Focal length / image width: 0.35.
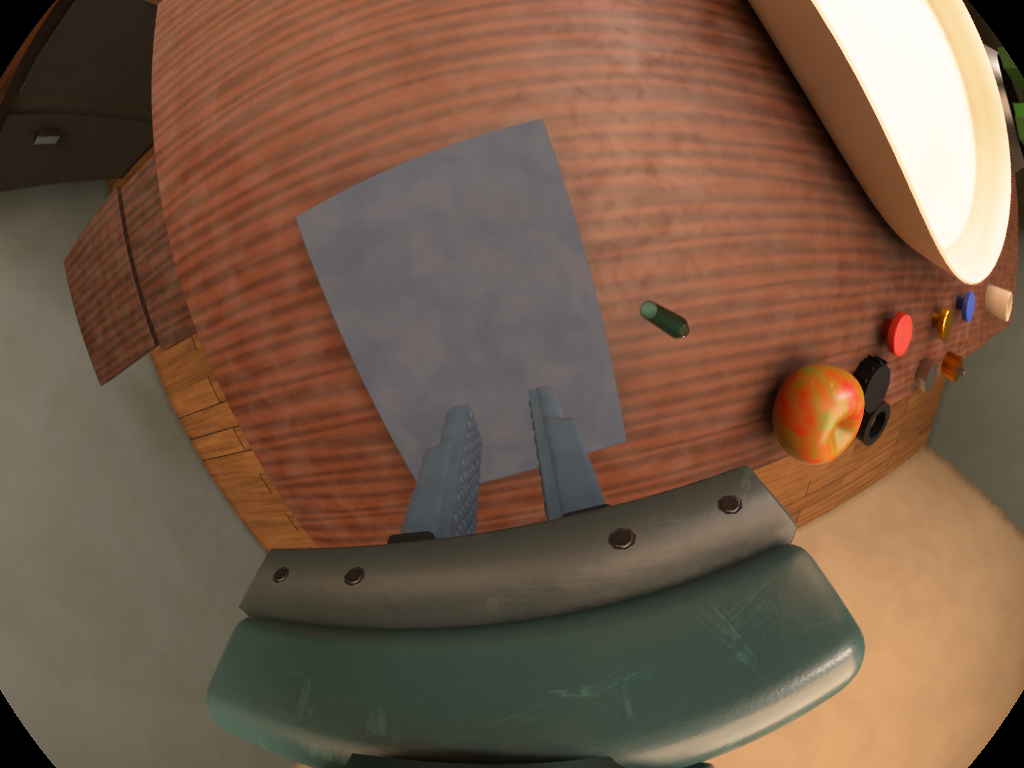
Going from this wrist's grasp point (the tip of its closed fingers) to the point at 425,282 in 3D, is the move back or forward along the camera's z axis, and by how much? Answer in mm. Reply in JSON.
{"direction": "forward", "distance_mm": 175}

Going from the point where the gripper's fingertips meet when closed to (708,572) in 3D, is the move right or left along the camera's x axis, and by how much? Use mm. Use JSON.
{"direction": "right", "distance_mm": 34}

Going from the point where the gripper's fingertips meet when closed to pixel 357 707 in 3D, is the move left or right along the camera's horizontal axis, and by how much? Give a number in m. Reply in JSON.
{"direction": "left", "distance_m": 0.019}

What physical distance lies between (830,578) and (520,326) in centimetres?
250.1

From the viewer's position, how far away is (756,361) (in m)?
0.403

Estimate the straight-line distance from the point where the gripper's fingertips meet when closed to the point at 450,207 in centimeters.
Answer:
23.5

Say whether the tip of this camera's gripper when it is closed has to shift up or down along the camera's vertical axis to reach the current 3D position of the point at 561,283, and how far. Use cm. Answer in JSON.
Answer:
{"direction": "up", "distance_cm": 11.0}

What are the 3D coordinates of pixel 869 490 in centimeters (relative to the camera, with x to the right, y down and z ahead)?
(274.0, 81.6, 168.8)

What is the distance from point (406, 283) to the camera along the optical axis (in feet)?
1.070

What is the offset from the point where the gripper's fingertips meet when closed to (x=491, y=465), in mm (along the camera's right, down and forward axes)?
(-21, 82, 263)

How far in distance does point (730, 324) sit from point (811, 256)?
0.170 m

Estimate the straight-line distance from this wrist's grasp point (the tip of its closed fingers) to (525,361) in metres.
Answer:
0.215

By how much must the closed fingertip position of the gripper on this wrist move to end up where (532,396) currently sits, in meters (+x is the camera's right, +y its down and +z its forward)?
(0.011, -0.009, -0.012)

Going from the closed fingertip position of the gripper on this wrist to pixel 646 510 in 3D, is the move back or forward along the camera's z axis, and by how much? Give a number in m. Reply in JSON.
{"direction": "back", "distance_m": 0.093}

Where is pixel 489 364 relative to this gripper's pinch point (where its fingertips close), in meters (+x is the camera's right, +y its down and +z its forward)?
(-0.020, -0.034, 0.211)

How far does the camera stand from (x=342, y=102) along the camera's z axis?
266 millimetres

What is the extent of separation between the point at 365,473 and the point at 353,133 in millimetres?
416

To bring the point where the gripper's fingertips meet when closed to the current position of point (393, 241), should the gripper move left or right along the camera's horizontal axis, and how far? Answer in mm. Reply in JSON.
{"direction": "left", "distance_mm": 109}

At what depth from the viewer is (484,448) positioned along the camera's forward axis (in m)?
0.404

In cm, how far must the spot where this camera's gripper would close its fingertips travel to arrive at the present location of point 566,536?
9.5
